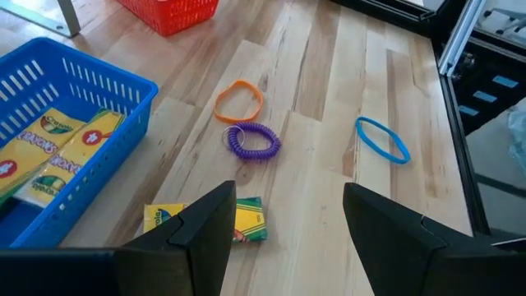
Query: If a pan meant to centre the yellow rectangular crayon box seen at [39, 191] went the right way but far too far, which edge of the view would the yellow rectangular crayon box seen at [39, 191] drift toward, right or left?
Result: Right.
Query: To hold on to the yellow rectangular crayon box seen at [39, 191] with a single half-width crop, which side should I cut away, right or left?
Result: Right.
